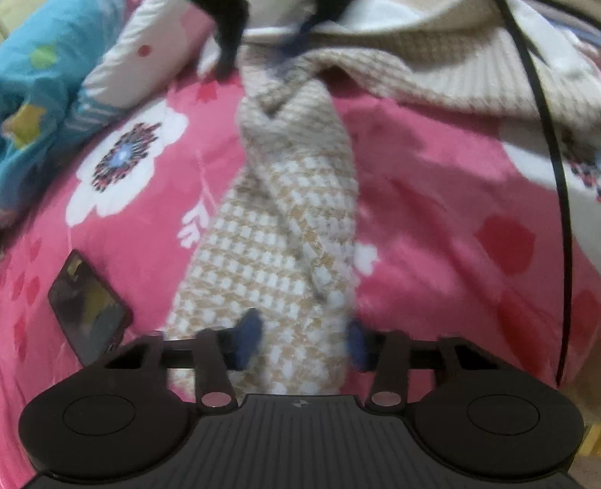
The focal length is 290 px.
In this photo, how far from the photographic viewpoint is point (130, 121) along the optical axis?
1.292 ft

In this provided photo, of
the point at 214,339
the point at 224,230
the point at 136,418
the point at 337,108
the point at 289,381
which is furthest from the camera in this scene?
the point at 337,108

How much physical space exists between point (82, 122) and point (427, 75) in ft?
1.813

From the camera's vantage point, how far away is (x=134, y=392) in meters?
0.055

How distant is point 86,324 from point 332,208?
0.799ft

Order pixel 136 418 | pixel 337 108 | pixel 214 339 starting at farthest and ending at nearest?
pixel 337 108, pixel 214 339, pixel 136 418

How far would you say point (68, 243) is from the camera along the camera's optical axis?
0.922 ft

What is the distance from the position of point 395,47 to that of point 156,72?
369 mm

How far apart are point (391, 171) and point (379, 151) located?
2.3cm

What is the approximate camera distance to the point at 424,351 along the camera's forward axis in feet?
0.271

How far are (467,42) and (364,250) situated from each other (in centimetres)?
24.9

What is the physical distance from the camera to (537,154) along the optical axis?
0.545 ft

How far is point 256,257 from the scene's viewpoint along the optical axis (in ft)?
0.563

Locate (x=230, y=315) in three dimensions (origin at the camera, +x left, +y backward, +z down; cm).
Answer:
(4.0, -15.6, 4.0)

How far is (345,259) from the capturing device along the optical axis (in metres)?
0.154

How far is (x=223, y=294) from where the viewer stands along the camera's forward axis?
0.163 m

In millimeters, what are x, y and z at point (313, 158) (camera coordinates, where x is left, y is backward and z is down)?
(-9, -181, -56)

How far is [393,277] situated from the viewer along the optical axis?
15.8cm

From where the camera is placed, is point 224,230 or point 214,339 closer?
point 214,339

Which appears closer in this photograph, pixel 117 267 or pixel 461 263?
pixel 461 263

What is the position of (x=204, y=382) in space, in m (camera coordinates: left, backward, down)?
(0.025, -0.065, 0.036)

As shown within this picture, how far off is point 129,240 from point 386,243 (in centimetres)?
22.9

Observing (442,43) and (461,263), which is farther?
(442,43)
